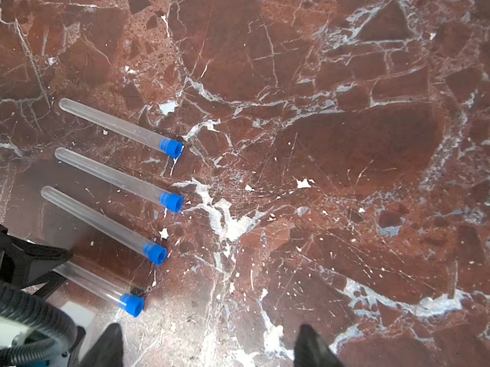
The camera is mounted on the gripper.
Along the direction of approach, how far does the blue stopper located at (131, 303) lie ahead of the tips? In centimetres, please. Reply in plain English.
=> Projected onto the approach axis, the distance from the fingertips to the blue stopper located at (131, 303) comes to 14 centimetres.
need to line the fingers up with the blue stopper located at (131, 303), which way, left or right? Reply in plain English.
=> The side of the gripper that the blue stopper located at (131, 303) is on is the left.
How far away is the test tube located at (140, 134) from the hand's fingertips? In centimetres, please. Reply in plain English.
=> The gap from the gripper tips to the test tube located at (140, 134) is around 25 centimetres.
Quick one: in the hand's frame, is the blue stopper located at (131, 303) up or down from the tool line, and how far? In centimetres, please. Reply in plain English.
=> For the arm to point straight at the blue stopper located at (131, 303), its up/down shift in the gripper frame is 15 centimetres down.
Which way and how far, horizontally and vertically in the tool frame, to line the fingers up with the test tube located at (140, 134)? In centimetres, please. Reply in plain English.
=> In the gripper frame, pointing the fingers straight at the test tube located at (140, 134) calls for a shift of 7 centimetres left and 3 centimetres down.
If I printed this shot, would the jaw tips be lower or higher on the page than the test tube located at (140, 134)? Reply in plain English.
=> In the shot, the jaw tips appear lower than the test tube located at (140, 134).
